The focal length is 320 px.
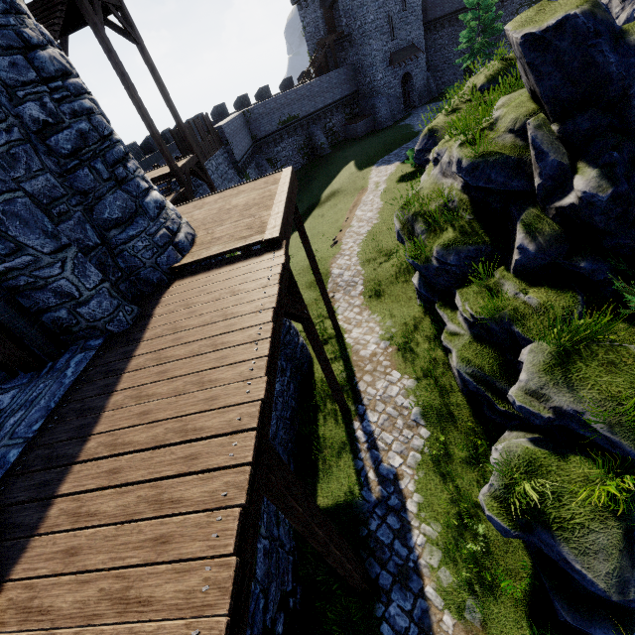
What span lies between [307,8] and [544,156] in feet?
142

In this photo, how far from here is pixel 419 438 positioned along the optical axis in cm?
827

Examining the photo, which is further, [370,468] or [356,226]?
[356,226]

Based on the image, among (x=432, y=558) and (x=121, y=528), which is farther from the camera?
(x=432, y=558)

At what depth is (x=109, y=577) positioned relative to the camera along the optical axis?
2.34 metres

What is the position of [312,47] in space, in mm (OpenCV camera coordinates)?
(-660, -32705, 38406)

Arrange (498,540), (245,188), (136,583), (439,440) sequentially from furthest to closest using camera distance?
(245,188) → (439,440) → (498,540) → (136,583)

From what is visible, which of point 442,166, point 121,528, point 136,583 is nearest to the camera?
point 136,583

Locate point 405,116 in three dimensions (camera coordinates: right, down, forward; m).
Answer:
(10.66, -24.38, 38.53)

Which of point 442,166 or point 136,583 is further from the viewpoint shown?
point 442,166

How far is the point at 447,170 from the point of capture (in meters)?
10.1

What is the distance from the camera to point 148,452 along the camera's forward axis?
3133 millimetres

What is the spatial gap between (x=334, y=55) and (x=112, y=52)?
107ft

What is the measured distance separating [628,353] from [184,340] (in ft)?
23.4

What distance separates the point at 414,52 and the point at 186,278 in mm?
45460

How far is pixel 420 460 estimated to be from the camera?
792cm

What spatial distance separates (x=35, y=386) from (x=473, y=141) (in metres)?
10.9

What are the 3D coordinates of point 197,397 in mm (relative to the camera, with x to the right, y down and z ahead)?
(-1326, 886, 3521)

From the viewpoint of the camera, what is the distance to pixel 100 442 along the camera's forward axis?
11.3ft

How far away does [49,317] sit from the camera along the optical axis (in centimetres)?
503

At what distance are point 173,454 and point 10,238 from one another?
12.4ft

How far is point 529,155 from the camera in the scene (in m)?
7.46

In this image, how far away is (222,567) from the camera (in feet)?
7.11
